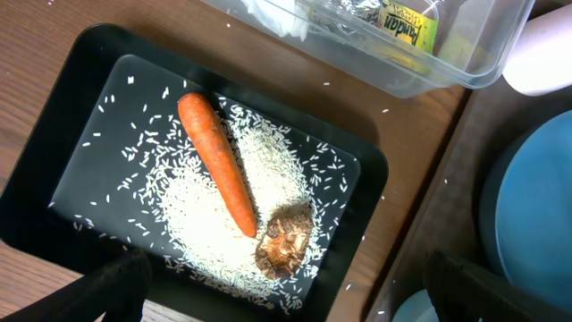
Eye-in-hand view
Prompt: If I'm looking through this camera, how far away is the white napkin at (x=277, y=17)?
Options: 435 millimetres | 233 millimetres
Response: 233 millimetres

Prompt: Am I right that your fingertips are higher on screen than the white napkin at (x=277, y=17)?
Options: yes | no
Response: no

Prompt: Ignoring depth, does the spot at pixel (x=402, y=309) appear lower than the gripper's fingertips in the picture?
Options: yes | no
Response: yes

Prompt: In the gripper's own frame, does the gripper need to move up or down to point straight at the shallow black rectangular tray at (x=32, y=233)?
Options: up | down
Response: down

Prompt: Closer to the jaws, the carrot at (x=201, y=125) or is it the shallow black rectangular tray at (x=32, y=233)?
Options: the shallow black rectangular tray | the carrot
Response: the carrot

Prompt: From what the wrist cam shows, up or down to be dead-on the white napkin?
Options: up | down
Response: up

